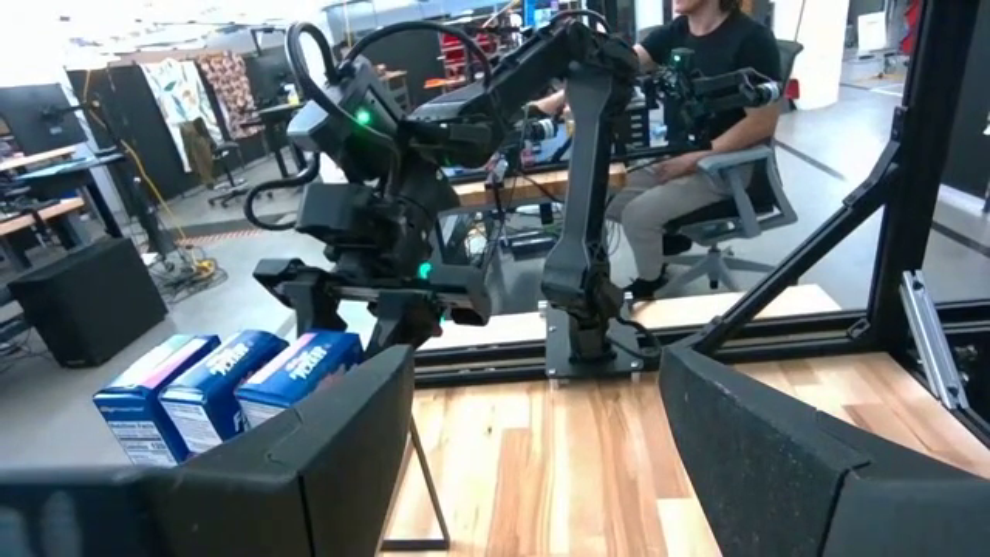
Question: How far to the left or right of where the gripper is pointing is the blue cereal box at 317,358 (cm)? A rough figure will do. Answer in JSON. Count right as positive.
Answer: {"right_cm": -12}

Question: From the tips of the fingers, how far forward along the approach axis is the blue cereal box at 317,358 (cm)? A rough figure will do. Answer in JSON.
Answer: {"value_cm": 18}

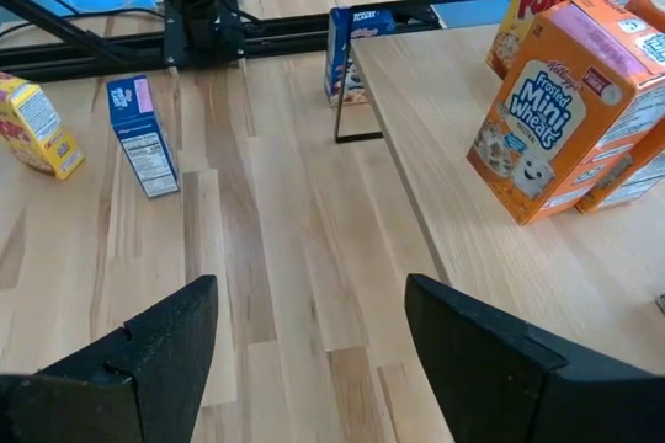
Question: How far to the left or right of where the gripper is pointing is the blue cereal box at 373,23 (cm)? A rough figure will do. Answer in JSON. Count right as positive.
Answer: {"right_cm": 9}

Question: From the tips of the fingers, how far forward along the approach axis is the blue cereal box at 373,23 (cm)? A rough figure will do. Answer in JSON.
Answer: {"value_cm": 38}

